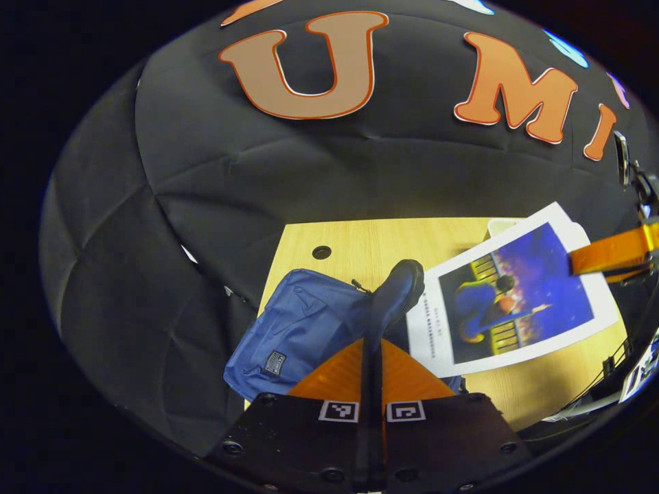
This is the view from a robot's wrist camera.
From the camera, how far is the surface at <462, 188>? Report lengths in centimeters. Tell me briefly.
53.5 cm or so.
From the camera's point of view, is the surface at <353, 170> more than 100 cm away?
no
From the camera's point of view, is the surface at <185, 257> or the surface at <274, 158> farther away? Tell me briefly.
My answer is the surface at <185, 257>.
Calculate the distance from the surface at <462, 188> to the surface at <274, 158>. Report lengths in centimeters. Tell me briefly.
About 52.8 cm, straight-line.
